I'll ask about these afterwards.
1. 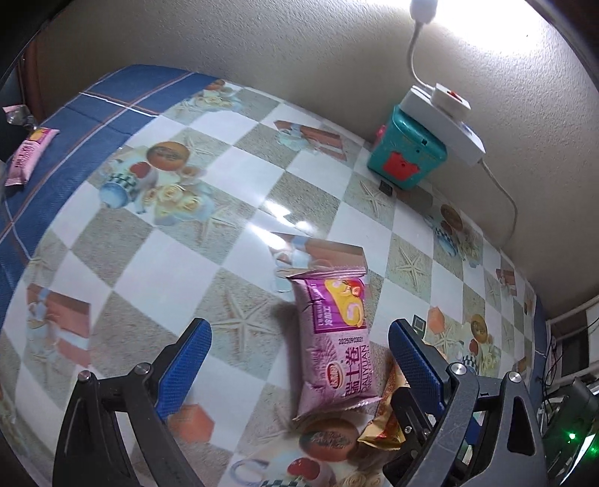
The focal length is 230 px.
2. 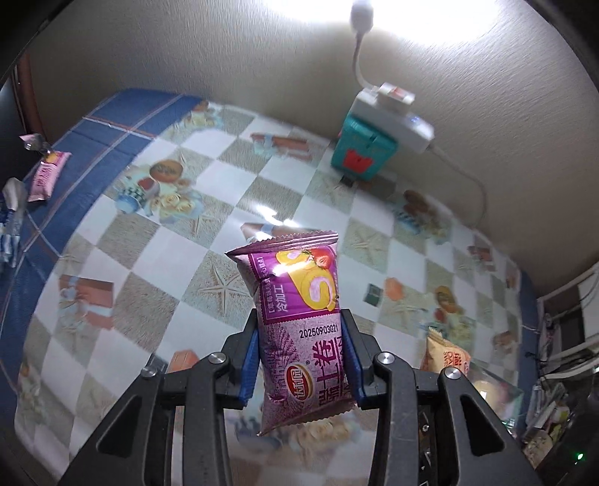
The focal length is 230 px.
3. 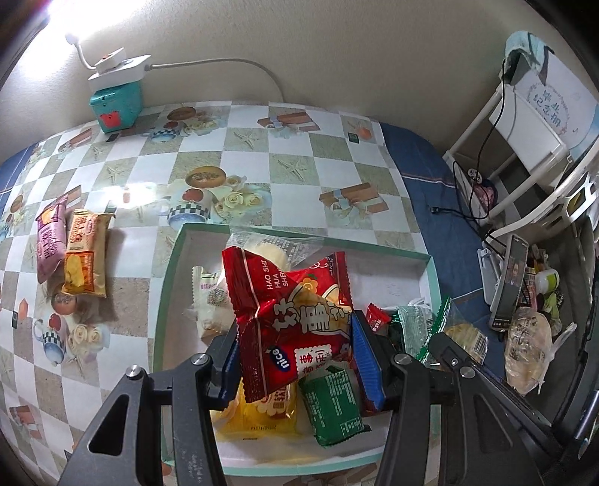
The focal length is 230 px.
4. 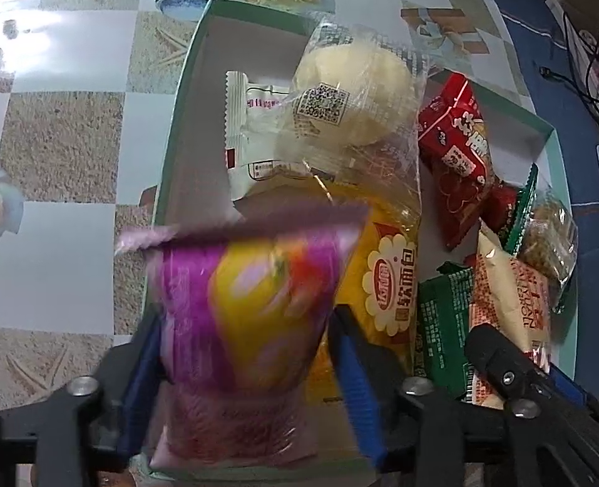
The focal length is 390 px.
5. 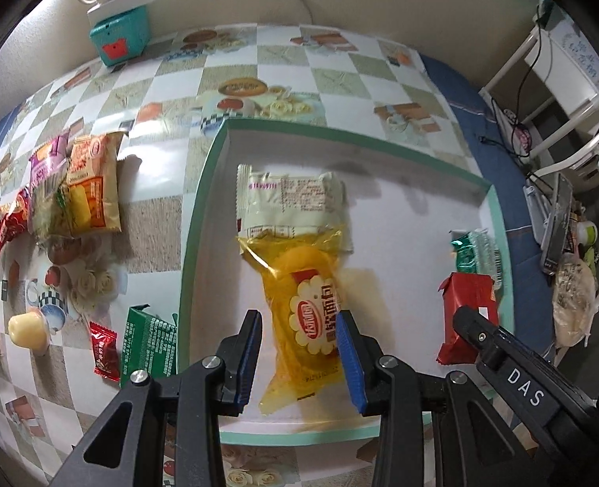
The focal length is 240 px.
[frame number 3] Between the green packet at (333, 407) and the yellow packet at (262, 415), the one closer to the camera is the yellow packet.
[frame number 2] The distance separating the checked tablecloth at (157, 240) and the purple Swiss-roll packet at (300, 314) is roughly 19.3 cm.
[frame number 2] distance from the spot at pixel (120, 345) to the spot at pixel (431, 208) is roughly 47.8 cm
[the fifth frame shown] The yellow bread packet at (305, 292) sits 12.0 cm from the camera.
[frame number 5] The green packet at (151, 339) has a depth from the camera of 11.9 cm.
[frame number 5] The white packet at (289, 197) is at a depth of 16.4 cm.
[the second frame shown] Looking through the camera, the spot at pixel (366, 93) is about 23.6 cm away.
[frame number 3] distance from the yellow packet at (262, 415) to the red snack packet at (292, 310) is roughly 10.3 cm
